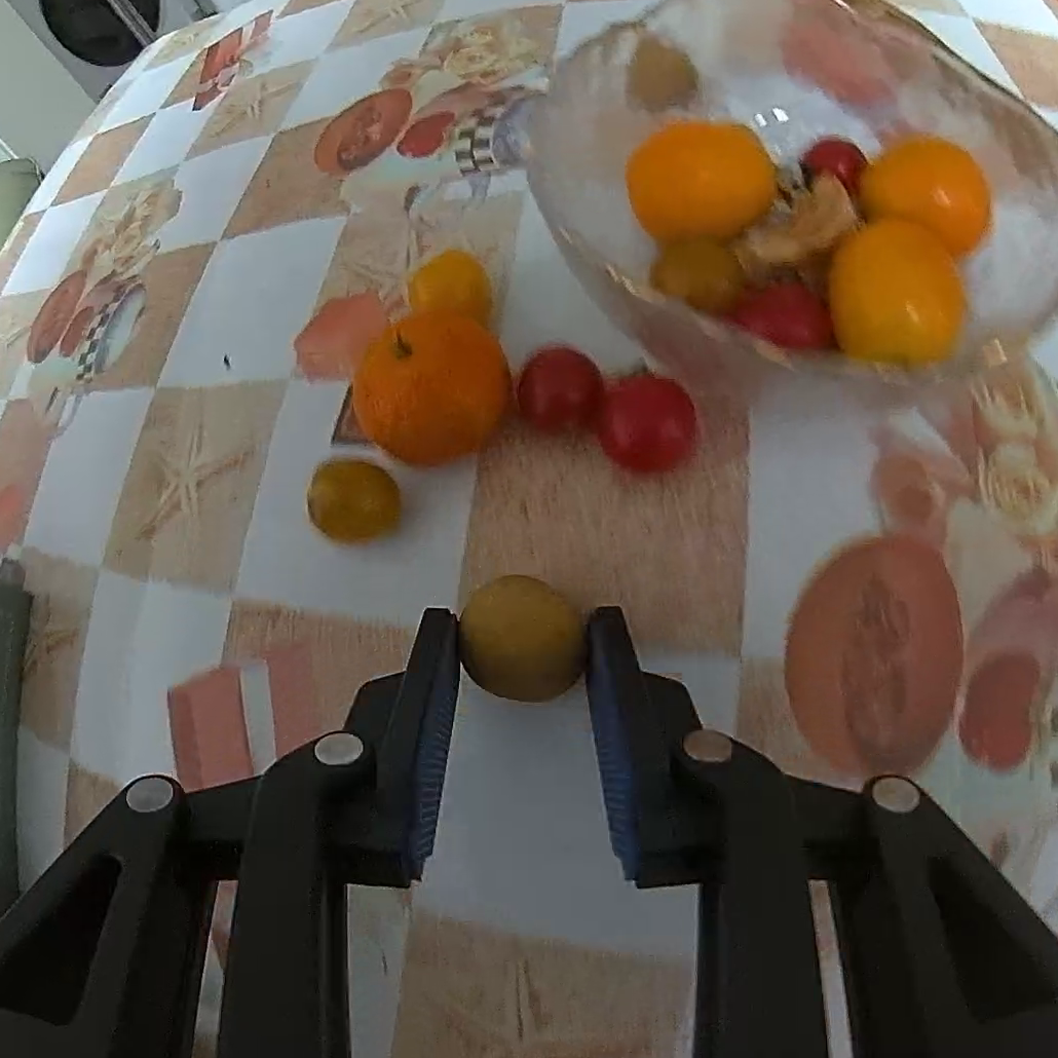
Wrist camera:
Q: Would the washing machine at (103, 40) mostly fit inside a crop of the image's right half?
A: No
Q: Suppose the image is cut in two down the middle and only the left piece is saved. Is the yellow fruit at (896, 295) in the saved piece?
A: No
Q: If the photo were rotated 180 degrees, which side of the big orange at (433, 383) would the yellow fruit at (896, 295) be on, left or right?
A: Left
